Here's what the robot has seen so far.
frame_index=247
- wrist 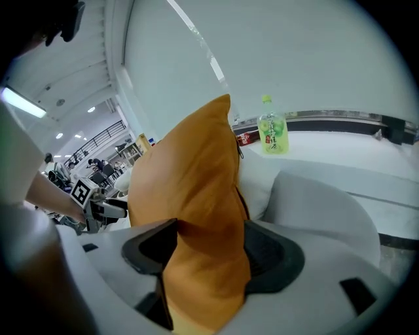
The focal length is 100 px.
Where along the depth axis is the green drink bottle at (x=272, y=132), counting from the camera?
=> Approximately 27.4 cm
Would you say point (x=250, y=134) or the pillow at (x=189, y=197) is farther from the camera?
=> Point (x=250, y=134)
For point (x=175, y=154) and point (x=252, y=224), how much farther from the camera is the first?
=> Approximately 3.9 cm
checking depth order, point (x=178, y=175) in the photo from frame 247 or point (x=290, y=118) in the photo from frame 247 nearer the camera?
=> Point (x=178, y=175) in the photo from frame 247
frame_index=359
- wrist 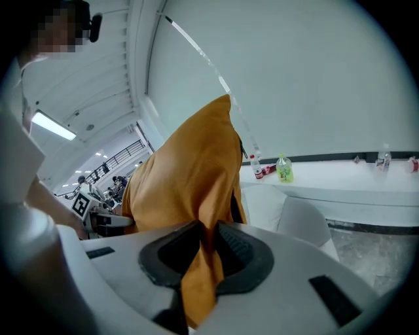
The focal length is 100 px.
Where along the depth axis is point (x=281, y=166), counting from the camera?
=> Approximately 52.7 cm
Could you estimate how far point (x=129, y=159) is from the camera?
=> Approximately 519.0 cm
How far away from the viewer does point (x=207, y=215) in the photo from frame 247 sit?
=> Approximately 9.4 cm
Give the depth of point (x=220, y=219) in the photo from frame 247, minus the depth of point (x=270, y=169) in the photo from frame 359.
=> -63.3 cm
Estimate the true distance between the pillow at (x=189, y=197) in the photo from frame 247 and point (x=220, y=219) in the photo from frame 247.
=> Approximately 3.9 cm
